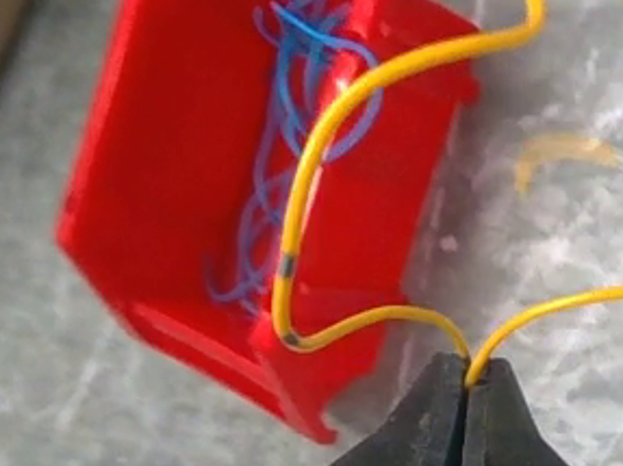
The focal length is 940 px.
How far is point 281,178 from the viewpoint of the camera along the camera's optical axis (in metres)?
0.424

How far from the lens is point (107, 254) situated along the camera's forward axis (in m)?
0.396

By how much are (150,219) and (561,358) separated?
0.178 metres

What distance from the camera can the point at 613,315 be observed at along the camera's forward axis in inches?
12.72

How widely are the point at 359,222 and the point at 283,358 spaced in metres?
0.055

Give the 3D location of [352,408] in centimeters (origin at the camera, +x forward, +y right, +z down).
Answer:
(39.3, 1.8, 7.3)

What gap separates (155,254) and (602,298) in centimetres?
18.9

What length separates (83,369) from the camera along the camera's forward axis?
50.3cm

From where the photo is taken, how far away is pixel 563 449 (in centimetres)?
33.0

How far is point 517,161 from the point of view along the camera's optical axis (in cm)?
35.3

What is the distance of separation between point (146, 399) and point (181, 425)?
0.085 feet

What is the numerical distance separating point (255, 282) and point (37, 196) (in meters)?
0.165

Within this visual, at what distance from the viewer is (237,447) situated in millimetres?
433

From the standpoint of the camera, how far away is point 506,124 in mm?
358

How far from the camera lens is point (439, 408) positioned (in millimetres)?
113

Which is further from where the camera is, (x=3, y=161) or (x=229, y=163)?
(x=3, y=161)

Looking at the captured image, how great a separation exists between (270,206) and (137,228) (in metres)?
0.058

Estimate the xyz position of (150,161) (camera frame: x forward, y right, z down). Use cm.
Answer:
(40.2, -6.2, -2.9)

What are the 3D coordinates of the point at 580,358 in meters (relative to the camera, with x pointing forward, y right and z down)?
(0.329, 0.097, 0.046)

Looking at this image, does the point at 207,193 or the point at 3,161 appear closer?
the point at 207,193
